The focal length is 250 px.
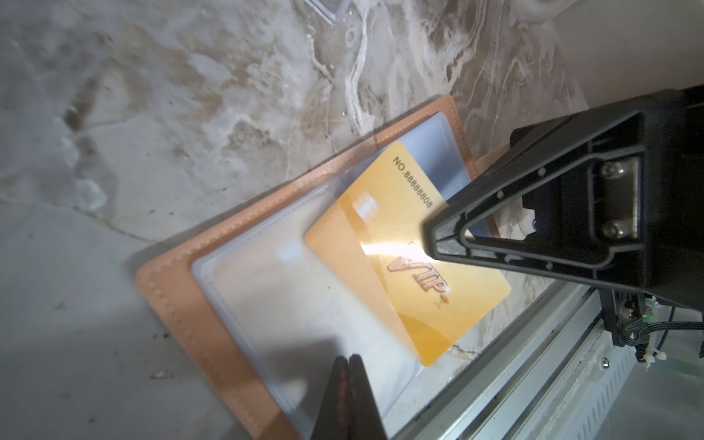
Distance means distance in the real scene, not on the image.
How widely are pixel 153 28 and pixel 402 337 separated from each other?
0.476ft

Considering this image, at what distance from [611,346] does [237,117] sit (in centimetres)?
36.9

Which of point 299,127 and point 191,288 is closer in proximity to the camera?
point 191,288

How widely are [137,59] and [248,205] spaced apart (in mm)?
53

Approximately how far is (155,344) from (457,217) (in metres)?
0.117

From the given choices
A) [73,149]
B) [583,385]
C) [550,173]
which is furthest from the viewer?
[583,385]

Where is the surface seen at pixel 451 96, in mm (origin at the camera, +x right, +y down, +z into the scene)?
(61, -74, 146)

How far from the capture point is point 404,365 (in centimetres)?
12.1

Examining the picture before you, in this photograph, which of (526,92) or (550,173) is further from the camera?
(526,92)

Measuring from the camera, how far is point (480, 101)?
0.524 feet

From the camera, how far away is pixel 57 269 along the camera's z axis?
2.74 inches

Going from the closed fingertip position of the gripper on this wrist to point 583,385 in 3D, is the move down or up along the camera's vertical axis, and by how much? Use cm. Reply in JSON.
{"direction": "down", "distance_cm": 7.5}

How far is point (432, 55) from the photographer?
0.460ft

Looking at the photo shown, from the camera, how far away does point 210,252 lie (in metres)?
0.085

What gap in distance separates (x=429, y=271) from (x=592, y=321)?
0.795 ft

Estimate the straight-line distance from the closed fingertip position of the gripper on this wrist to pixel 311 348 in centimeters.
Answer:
1.6

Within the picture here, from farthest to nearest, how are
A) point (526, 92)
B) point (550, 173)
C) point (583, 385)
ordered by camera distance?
point (583, 385)
point (526, 92)
point (550, 173)

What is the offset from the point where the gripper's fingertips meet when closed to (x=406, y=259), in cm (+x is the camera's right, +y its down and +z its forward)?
(2.7, -3.9, 1.5)

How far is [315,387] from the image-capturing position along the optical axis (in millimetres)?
98

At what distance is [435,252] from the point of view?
106 millimetres

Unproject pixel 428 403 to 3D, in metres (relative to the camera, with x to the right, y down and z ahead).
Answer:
(0.044, 0.088, 0.136)

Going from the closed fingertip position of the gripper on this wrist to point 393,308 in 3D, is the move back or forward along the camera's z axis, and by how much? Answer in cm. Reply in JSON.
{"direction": "forward", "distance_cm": 1.8}

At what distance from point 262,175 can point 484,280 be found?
107mm

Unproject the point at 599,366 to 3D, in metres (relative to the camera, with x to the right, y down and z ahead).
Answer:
(0.236, 0.118, 0.231)

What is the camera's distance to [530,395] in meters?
0.181

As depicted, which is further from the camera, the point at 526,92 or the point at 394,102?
the point at 526,92

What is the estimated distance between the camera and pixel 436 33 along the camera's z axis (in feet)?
0.465
